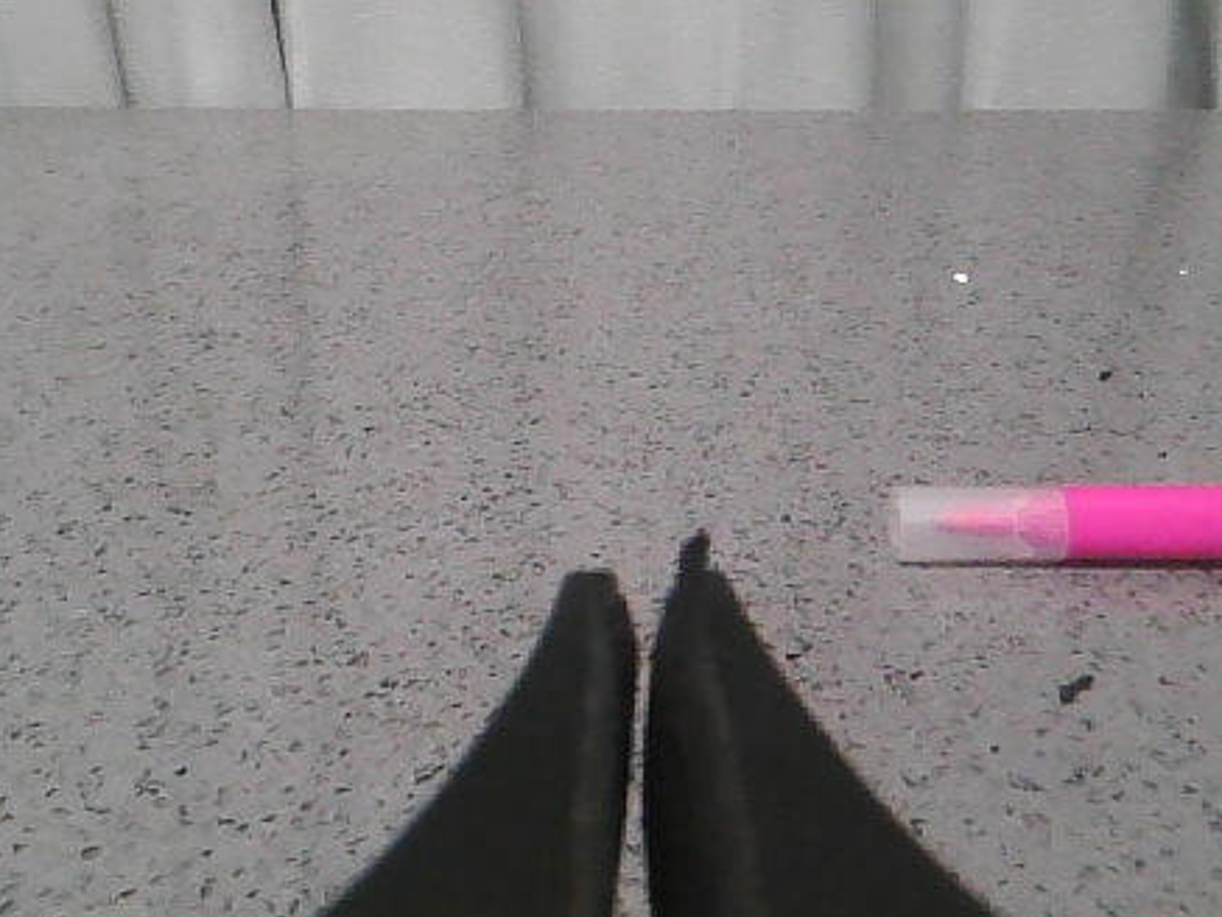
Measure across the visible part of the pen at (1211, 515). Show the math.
True size ≈ 1.6 cm
Edges: (1211, 484), (1212, 562)
Size in the image = √((1212 - 1211)² + (562 - 484)²) = 78 px
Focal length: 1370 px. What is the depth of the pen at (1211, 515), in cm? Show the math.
Distance = focal length · true size / size in the image = 1370 · 1.6 / 78 = 28.1 cm
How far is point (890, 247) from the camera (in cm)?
46.1
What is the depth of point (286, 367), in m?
0.375
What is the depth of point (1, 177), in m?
0.529
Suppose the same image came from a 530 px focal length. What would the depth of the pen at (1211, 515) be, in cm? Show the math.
Distance = focal length · true size / size in the image = 530 · 1.6 / 78 = 10.9 cm
